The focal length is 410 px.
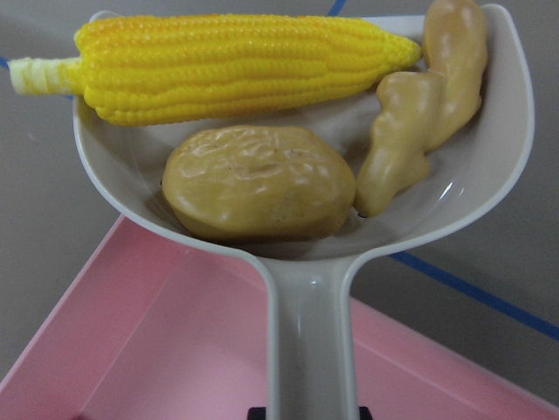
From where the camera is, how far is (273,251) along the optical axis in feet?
0.642

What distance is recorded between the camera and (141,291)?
0.308m

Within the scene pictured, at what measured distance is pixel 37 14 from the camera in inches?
17.96

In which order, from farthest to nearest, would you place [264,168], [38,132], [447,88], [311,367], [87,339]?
[38,132]
[87,339]
[447,88]
[264,168]
[311,367]

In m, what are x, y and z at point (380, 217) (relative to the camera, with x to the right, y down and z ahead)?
(0.054, 0.003, 0.217)

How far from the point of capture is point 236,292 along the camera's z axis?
1.075 feet

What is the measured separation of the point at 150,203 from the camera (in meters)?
0.189

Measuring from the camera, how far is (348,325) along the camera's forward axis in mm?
139

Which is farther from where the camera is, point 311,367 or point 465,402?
point 465,402

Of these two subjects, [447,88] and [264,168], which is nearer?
[264,168]

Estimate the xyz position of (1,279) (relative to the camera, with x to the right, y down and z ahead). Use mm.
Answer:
(-242, 58, 351)

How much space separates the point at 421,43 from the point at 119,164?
17.4 cm

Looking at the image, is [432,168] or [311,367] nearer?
[311,367]

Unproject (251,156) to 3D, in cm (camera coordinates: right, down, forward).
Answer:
(-1.2, -2.4, 17.0)

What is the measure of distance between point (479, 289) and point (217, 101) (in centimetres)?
25.1

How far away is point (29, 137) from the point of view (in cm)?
39.9

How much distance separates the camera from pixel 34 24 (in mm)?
451

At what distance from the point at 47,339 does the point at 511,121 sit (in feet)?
0.904

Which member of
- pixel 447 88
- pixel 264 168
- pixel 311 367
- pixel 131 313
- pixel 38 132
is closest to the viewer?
pixel 311 367

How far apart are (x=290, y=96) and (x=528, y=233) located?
24.8 cm

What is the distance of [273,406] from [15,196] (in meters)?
0.357

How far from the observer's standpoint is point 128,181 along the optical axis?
191mm

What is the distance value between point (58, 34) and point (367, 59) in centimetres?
38.8
